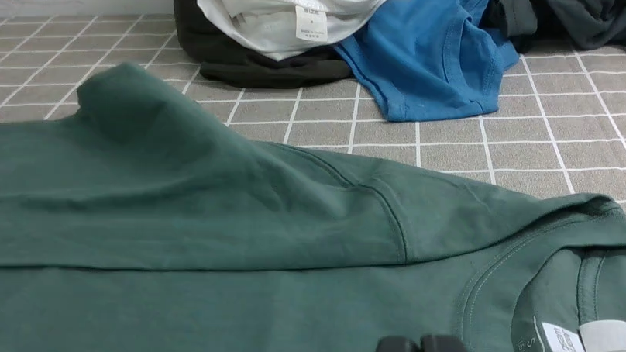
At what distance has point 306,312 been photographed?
362mm

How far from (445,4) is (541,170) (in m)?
0.216

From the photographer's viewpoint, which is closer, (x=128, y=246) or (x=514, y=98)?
(x=128, y=246)

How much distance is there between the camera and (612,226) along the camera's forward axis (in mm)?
382

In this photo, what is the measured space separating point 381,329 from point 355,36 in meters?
0.323

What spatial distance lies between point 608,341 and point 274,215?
20.5cm

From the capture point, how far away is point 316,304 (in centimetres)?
36.7

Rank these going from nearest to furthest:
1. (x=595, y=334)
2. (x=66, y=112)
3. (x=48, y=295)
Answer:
(x=595, y=334), (x=48, y=295), (x=66, y=112)

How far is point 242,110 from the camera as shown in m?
0.568

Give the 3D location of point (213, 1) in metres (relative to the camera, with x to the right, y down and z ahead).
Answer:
(-0.083, -0.147, 0.616)

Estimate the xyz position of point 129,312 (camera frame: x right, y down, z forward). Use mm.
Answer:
(-94, 71, 376)

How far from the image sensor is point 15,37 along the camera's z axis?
0.747m

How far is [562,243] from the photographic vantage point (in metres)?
0.374

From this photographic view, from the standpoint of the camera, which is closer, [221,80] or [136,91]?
[136,91]

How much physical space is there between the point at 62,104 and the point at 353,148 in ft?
0.827

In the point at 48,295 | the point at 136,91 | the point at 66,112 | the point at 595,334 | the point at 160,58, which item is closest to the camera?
the point at 595,334

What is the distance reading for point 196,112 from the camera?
0.474 meters

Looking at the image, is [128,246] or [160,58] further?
[160,58]

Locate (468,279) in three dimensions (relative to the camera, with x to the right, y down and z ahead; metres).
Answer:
(0.083, 0.056, 0.370)

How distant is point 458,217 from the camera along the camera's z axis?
1.351ft

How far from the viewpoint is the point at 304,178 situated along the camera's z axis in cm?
43.9

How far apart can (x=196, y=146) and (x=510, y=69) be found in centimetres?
29.4

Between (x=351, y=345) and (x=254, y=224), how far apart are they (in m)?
0.115
